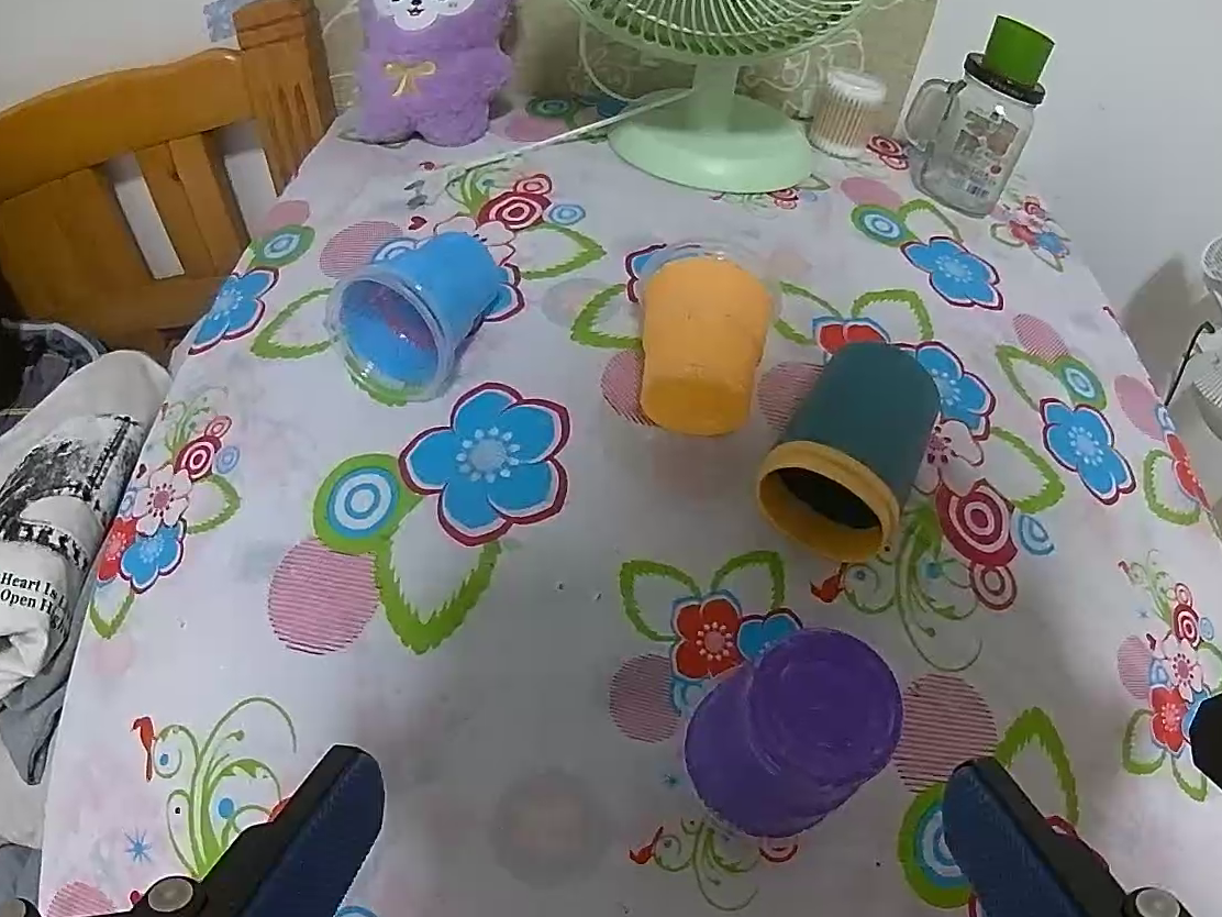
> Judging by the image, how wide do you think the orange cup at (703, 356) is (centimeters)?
6.2
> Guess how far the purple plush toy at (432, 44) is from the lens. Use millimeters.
396
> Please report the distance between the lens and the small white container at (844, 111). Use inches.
19.1
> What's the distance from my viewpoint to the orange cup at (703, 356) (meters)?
0.306
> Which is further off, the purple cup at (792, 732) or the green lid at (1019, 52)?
green lid
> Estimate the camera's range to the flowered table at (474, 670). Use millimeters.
279
